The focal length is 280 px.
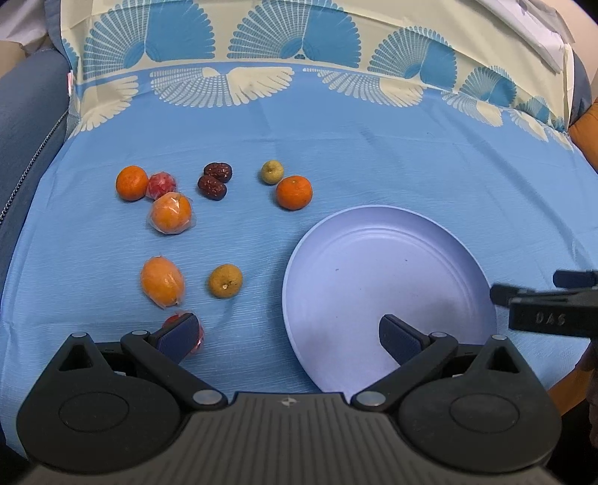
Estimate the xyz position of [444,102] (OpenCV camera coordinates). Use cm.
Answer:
(34.5, -33.0, 49.1)

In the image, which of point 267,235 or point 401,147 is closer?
point 267,235

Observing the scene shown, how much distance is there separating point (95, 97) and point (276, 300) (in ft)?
1.683

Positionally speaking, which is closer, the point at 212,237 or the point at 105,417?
the point at 105,417

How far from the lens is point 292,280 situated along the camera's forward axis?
0.213 m

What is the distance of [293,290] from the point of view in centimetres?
21.2

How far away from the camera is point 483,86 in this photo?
1.816 ft

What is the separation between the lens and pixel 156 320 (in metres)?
0.201

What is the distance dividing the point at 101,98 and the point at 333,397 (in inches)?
23.14

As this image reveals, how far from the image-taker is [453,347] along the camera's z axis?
78 mm

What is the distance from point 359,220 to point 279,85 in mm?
323

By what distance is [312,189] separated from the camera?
0.278 m

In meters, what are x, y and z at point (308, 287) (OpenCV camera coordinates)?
(0.015, 0.031, 0.224)

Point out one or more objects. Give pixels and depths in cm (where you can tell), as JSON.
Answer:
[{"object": "blue padded seat", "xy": [22, 122]}, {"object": "red fruit", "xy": [200, 340]}, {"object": "blue cloth", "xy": [336, 149], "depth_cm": 34.5}, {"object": "pale blue plate", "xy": [388, 260], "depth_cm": 24.8}, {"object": "tangerine", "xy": [293, 191], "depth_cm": 27.0}, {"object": "orange cushion", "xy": [586, 135]}]

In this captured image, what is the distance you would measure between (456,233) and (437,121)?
0.284 meters

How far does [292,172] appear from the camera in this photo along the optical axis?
314 millimetres

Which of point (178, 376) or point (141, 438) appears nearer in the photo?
point (141, 438)

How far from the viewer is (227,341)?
0.651 feet
